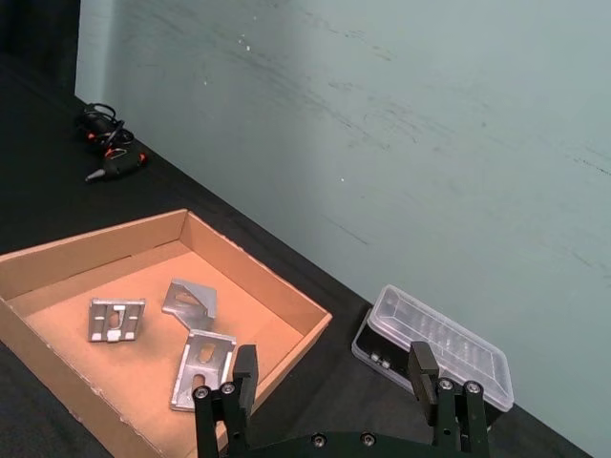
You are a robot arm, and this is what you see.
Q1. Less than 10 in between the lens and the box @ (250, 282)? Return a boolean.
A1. false

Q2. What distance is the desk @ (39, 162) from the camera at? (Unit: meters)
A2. ~0.45 m

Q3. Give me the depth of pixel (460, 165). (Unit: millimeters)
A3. ~643 mm

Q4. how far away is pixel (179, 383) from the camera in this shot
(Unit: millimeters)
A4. ~269 mm

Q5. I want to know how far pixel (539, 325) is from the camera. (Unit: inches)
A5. ~25 in

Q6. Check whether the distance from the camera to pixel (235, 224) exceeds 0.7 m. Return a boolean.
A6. false

